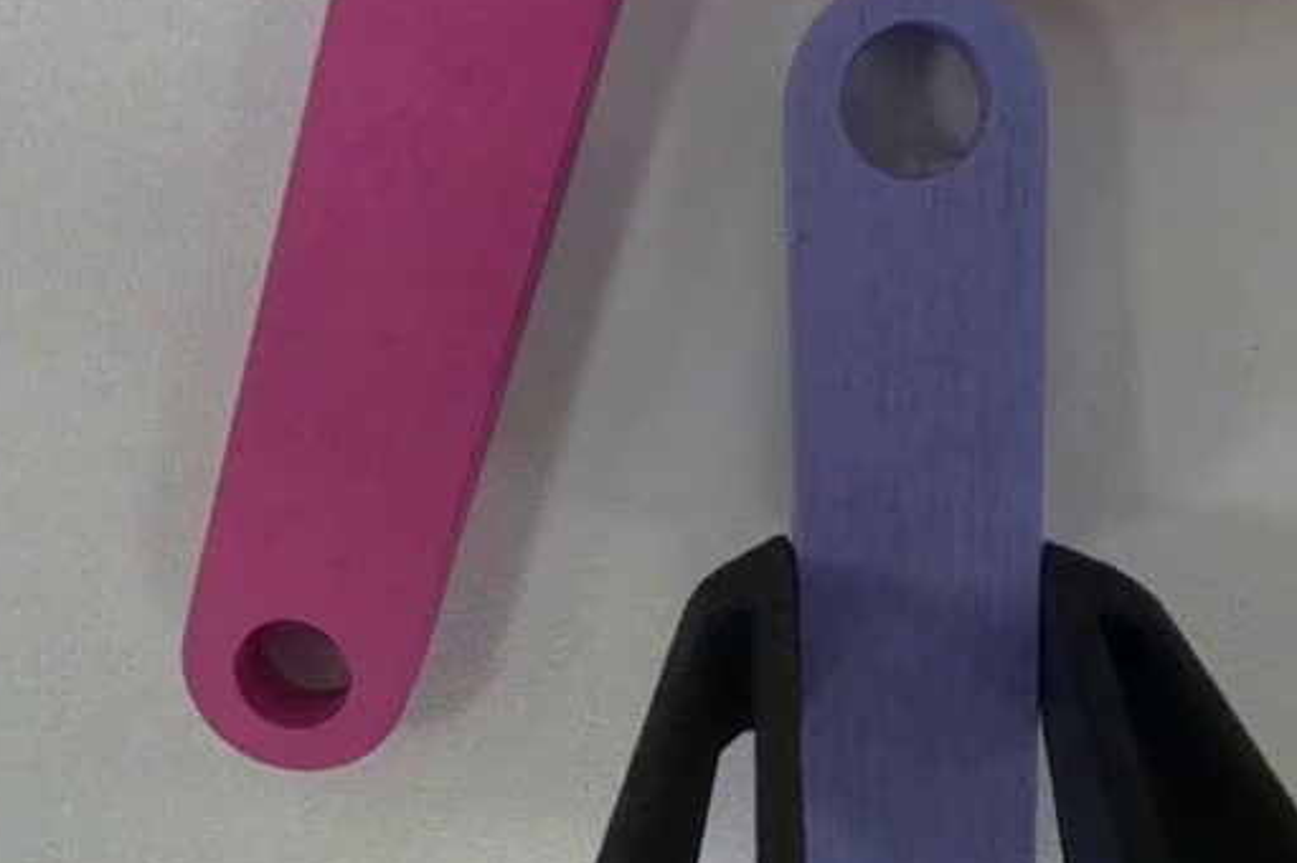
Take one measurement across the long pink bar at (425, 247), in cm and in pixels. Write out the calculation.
Actual size ≈ 1.8 cm
Edge pixels: (283, 209), (533, 277)
Apparent size = √((533 - 283)² + (277 - 209)²) = 259 px
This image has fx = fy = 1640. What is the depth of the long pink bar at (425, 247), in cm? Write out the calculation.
Distance = focal length · actual size / apparent size = 1640 · 1.8 / 259 = 11.4 cm
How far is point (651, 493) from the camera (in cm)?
12.8
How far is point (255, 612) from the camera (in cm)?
12.5
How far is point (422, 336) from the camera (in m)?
0.117
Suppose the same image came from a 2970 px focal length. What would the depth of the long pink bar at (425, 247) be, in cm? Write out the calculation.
Distance = focal length · actual size / apparent size = 2970 · 1.8 / 259 = 20.6 cm
